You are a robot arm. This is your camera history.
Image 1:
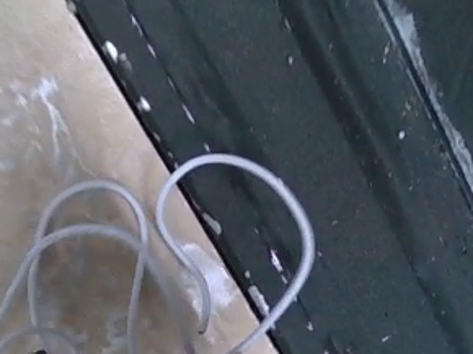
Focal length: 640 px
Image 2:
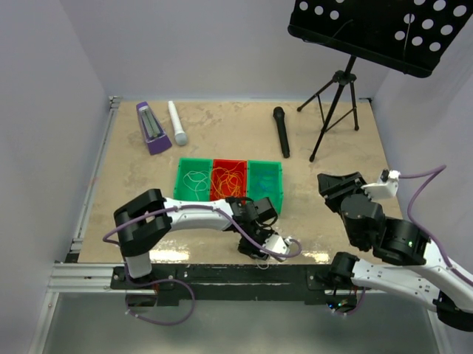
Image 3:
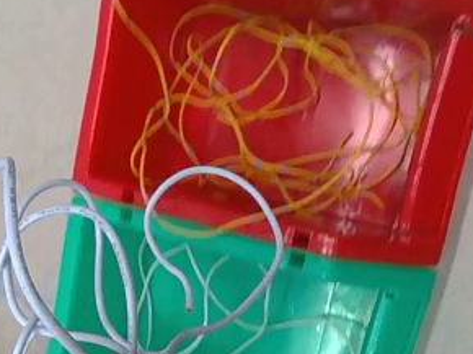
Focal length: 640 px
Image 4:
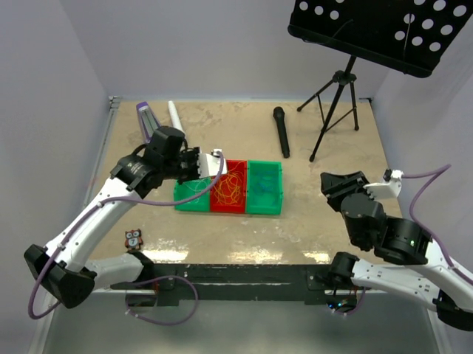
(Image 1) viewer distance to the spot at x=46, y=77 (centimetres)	15
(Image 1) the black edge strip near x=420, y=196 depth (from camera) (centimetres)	17
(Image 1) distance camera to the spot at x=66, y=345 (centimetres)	16
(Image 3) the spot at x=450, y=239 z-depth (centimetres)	34
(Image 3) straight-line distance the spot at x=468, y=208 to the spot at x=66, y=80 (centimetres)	26
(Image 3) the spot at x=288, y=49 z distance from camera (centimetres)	36
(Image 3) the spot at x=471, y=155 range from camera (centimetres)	33
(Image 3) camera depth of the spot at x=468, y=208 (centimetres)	33
